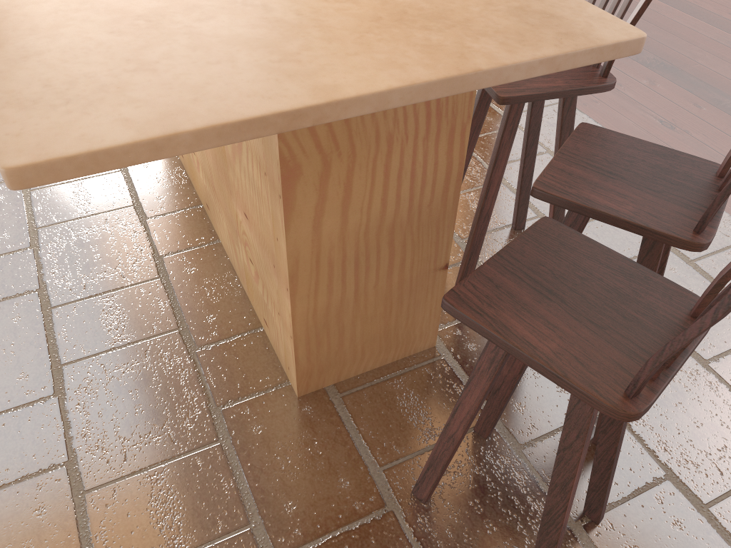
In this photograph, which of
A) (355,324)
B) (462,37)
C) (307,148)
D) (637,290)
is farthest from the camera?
(355,324)

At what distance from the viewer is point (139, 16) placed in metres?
1.26

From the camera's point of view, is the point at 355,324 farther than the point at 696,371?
No

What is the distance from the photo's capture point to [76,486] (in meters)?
1.87

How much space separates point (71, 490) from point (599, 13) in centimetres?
188

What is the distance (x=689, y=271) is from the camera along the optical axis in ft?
8.63

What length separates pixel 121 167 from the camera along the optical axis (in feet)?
3.08

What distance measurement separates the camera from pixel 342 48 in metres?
1.17

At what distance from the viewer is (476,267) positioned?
103 inches

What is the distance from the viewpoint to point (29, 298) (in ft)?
7.92

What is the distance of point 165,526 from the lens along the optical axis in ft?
5.86

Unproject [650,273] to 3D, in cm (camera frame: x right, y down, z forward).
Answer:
(61, 0, 134)

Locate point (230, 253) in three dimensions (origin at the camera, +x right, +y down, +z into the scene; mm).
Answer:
(-539, -81, 2534)

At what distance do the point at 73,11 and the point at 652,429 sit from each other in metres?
2.00

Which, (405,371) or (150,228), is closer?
(405,371)

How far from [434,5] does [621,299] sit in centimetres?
73

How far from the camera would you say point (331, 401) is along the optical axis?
2111 millimetres

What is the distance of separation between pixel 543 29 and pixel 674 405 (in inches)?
57.1

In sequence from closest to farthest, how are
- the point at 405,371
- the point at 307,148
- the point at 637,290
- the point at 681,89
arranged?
1. the point at 637,290
2. the point at 307,148
3. the point at 405,371
4. the point at 681,89

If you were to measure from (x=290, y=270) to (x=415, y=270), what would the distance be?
0.43 m

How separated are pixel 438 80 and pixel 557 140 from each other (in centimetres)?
122

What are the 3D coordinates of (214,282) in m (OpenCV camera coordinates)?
(-0.60, 0.04, 2.50)

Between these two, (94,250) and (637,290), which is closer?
(637,290)
